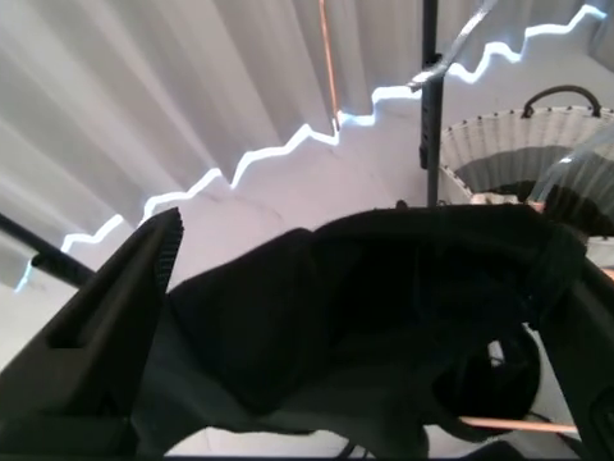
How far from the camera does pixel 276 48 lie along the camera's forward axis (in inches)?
48.31

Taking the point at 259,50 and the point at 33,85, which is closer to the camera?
the point at 33,85

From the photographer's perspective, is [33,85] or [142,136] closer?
[33,85]

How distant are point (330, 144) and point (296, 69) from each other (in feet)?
1.05

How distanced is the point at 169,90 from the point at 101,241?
68.1cm

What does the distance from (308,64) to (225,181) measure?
1.727ft

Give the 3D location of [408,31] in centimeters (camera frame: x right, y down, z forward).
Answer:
(32.6, -63.6, 132.2)

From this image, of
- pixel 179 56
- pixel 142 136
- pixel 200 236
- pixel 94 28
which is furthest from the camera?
pixel 200 236

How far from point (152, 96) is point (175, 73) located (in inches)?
3.94

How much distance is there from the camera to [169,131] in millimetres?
1330

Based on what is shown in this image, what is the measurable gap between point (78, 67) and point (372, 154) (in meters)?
0.93

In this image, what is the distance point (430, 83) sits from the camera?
691mm

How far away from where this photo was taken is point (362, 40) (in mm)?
1290

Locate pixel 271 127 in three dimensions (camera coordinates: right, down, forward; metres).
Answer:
(-0.121, -0.358, 1.444)

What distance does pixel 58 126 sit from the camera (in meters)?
1.17

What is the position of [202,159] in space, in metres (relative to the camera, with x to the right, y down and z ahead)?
(-0.369, -0.252, 1.475)

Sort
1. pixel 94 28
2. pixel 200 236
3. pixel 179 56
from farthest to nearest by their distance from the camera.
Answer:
pixel 200 236 > pixel 179 56 > pixel 94 28

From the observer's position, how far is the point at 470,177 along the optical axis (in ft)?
3.53

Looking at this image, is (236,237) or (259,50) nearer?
(259,50)

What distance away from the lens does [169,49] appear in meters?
1.10

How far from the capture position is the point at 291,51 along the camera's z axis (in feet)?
4.08

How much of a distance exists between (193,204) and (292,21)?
28.90 inches

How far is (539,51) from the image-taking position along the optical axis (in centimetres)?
150.9
